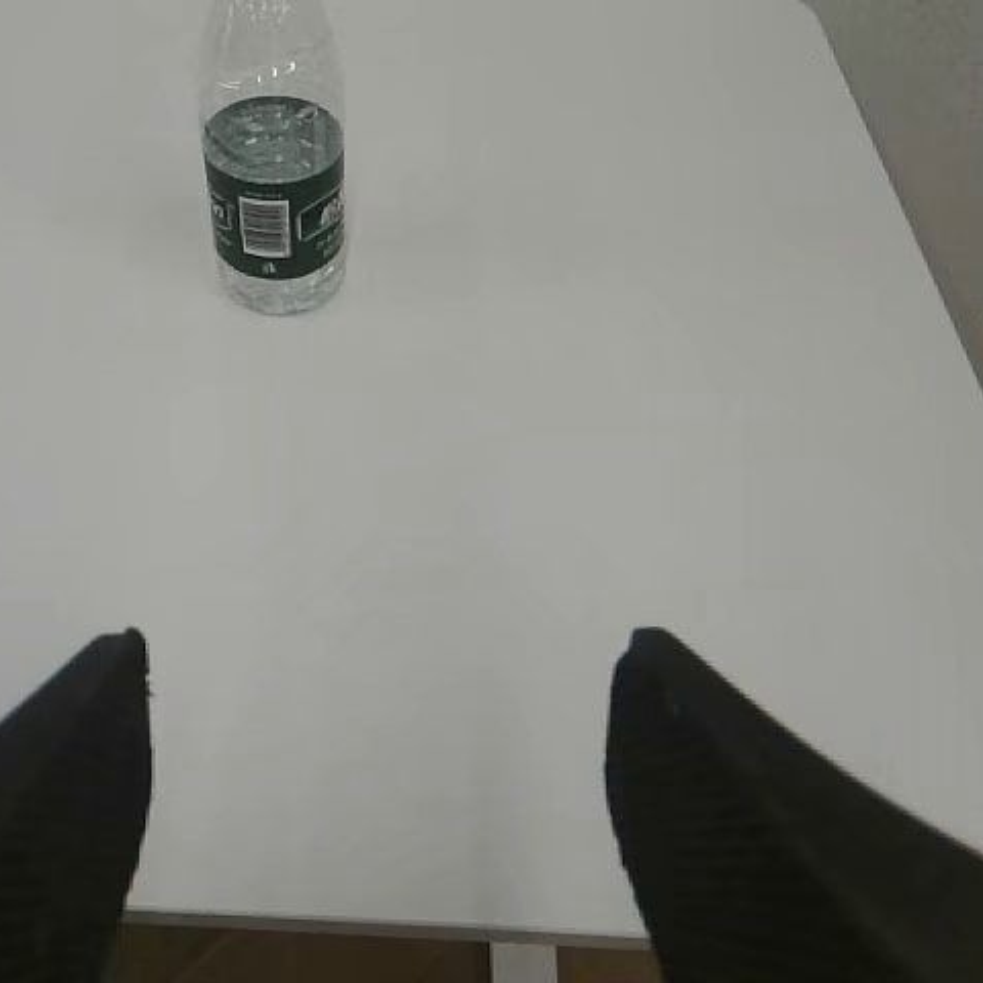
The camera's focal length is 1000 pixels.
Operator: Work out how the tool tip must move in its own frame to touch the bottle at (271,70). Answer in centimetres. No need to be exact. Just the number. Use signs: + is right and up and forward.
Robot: [-3, 5, 32]
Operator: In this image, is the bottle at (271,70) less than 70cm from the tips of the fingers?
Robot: yes
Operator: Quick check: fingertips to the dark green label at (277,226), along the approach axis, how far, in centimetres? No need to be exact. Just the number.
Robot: 33
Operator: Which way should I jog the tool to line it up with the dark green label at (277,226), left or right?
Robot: left
